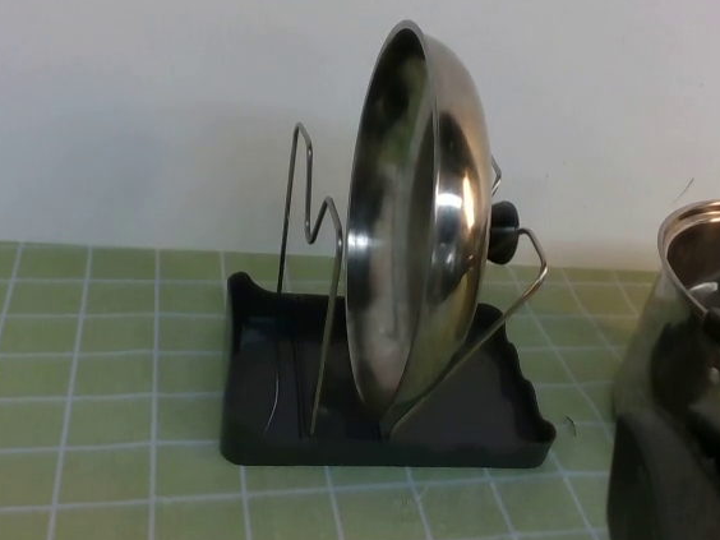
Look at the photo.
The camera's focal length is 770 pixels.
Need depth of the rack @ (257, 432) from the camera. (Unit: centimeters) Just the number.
45.7
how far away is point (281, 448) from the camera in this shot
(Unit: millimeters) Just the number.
461
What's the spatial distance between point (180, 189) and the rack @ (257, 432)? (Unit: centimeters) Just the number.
24.7
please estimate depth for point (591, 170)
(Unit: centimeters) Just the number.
66.8
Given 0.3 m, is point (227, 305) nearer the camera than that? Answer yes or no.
no
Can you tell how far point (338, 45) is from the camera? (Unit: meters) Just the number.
0.567
